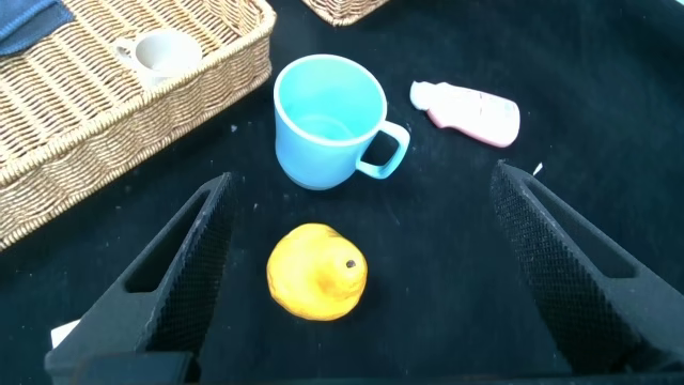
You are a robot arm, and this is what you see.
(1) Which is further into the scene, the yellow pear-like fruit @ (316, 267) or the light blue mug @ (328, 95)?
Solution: the light blue mug
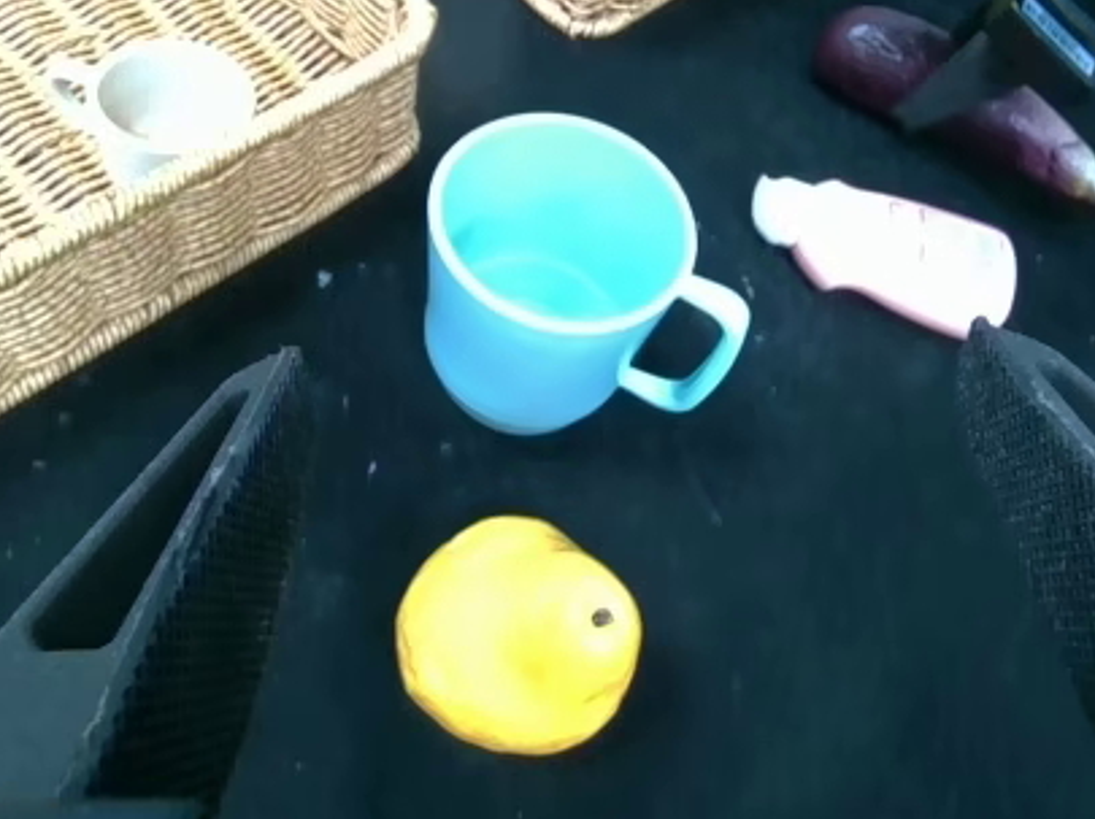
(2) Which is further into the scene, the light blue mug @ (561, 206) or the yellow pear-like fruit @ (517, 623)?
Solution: the light blue mug
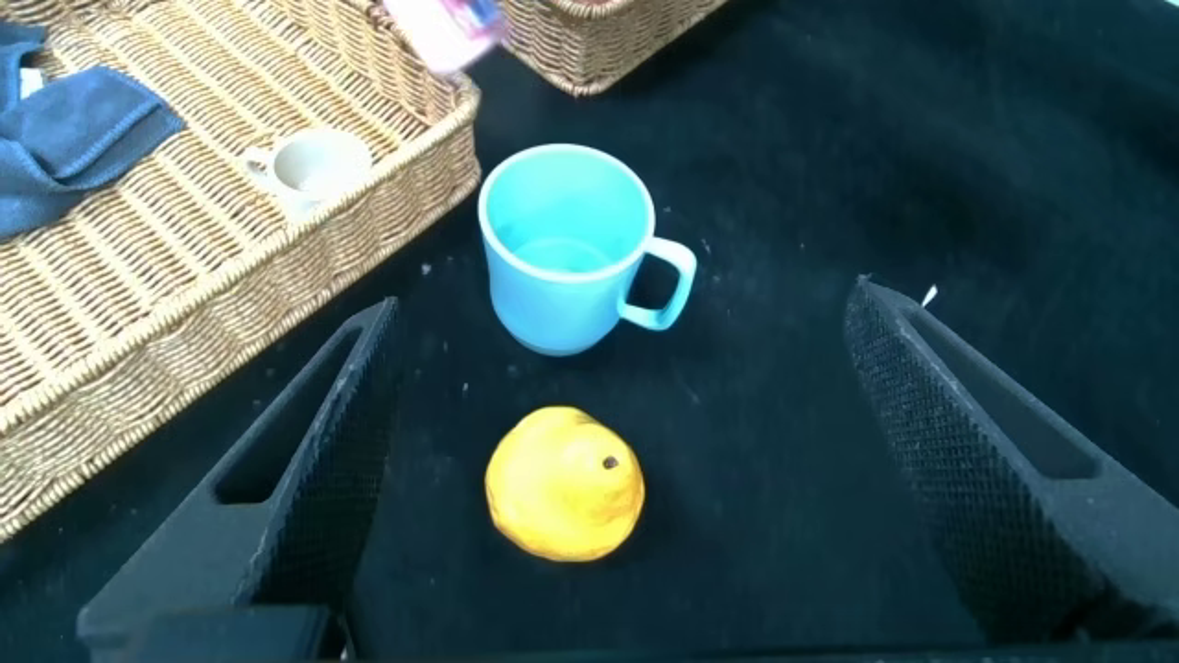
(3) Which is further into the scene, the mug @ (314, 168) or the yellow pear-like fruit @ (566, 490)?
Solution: the mug
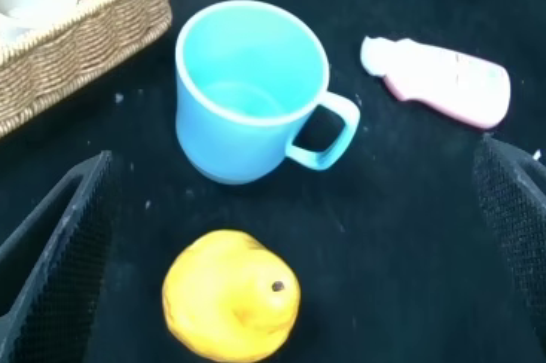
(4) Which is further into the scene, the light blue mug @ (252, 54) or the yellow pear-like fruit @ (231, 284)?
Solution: the light blue mug
